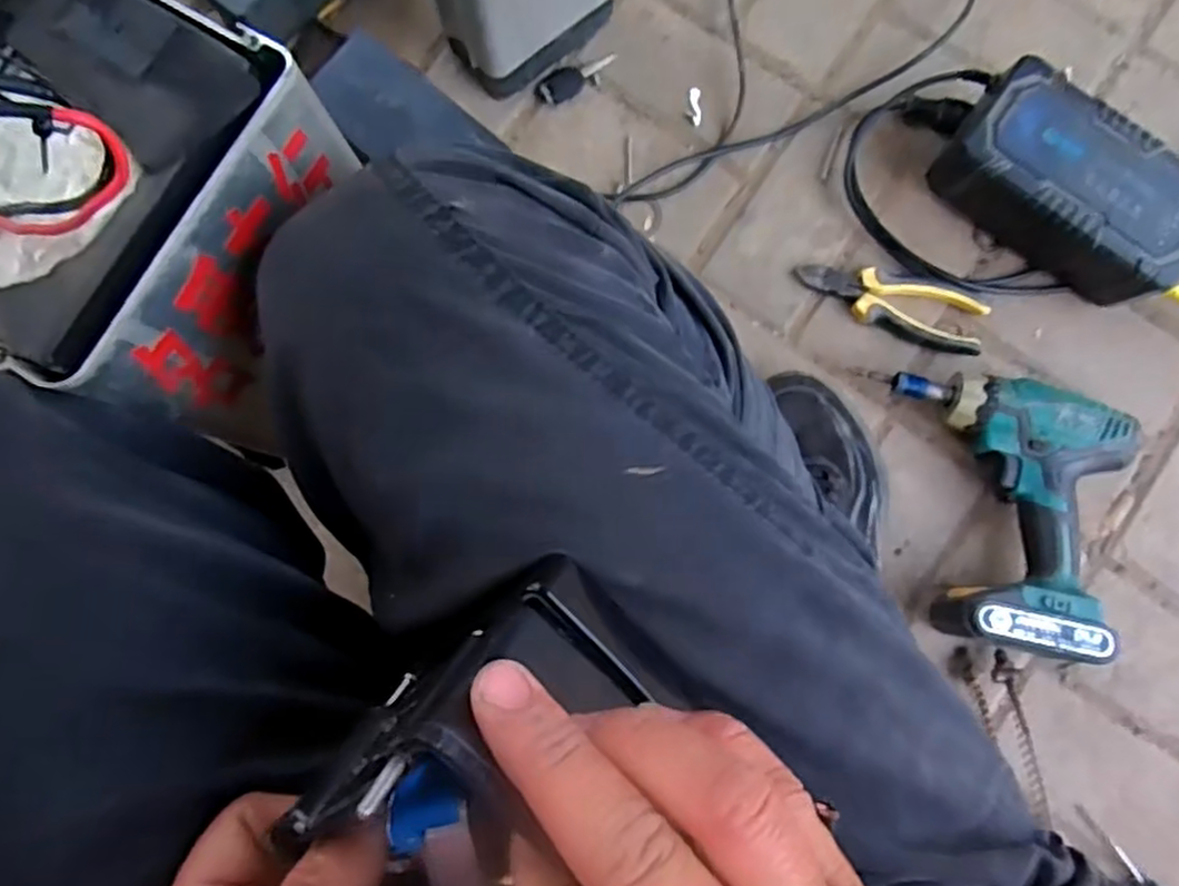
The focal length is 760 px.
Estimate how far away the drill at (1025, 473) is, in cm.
58.3
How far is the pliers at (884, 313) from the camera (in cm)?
63.6
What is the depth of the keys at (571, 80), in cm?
66.9
